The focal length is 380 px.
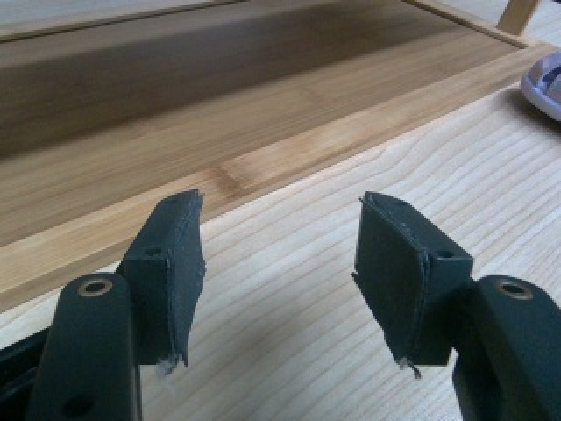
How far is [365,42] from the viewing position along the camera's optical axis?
299 millimetres

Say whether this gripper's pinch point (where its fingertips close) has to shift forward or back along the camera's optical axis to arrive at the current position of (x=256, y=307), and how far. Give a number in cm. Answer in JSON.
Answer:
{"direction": "forward", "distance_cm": 2.3}

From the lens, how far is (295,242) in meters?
0.159

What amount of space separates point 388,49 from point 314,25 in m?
0.064

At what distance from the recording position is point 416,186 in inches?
7.61

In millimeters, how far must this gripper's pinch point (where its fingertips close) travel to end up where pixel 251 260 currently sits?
41

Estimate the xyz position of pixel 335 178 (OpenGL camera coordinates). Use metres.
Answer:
(0.027, 0.016, -0.190)

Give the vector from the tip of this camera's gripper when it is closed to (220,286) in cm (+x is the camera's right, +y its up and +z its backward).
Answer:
(-2.2, -2.2, -2.7)

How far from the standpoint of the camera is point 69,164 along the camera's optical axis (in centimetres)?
16.8

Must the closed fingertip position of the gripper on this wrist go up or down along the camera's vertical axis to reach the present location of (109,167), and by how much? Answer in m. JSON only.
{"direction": "up", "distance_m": 0.027}

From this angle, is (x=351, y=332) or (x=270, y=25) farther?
(x=270, y=25)

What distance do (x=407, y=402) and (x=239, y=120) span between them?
152mm

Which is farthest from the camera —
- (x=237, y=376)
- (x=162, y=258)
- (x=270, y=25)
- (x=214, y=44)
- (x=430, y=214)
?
(x=270, y=25)

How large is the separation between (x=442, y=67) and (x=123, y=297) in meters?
0.286

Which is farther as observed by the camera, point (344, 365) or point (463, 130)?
point (463, 130)

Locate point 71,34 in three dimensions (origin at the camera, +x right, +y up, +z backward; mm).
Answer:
(-149, 126, -256)

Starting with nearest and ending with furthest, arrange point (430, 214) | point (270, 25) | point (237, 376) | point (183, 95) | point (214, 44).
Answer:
point (237, 376) < point (430, 214) < point (183, 95) < point (214, 44) < point (270, 25)

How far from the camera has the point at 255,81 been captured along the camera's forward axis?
239mm

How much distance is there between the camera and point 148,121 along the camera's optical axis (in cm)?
19.7

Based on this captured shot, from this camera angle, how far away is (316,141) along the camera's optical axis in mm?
194

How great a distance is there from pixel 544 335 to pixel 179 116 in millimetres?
185

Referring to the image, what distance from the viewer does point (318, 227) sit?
167 millimetres

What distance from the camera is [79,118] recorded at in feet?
0.629

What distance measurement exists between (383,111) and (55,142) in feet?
0.574

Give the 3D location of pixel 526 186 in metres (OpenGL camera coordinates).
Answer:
(0.124, 0.012, -0.204)

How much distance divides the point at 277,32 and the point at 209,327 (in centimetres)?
24.4

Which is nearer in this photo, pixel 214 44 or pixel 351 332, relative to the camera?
pixel 351 332
